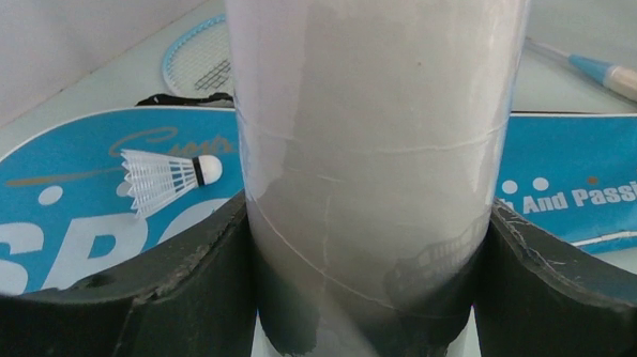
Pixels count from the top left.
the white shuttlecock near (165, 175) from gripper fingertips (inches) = 12.0
